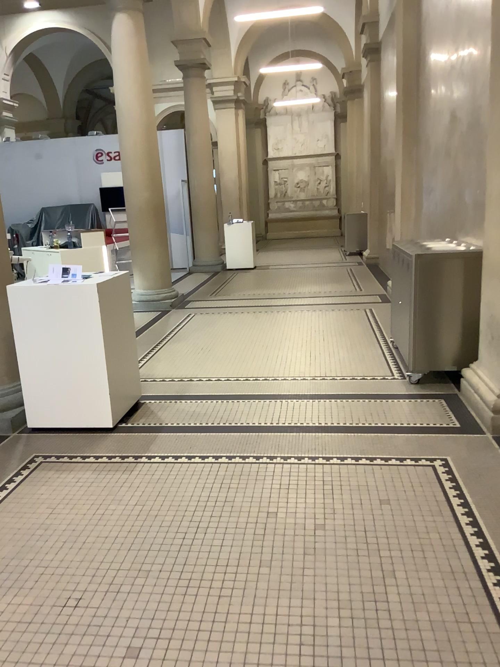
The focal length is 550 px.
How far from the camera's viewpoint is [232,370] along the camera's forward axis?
15.8ft

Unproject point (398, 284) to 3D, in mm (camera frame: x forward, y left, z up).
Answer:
(4266, -1153, 325)

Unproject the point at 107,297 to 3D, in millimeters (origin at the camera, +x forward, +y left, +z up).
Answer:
(3594, 923, 189)

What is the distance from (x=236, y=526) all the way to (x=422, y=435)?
1.43 m

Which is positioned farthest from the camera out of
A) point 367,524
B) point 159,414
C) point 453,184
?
point 453,184

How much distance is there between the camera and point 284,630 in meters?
1.92

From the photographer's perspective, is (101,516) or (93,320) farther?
(93,320)

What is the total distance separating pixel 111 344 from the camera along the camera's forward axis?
12.0ft

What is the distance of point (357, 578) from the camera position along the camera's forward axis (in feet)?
7.03

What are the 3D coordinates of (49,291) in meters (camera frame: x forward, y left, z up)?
(3.54, 1.27, 0.22)

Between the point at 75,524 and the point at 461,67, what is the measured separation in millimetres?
4282

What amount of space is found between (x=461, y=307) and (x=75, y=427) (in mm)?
2855

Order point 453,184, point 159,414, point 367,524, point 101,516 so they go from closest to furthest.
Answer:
point 367,524
point 101,516
point 159,414
point 453,184

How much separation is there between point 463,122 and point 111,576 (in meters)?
4.21

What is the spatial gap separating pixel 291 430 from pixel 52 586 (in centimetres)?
178

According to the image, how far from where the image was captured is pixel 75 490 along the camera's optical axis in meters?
2.93

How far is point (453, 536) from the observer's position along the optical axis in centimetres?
236

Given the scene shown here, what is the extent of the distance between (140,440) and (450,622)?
215 cm

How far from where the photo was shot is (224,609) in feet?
6.64

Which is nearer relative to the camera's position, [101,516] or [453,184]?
[101,516]

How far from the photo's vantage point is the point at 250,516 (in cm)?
262

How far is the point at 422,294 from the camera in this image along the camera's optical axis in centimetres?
407
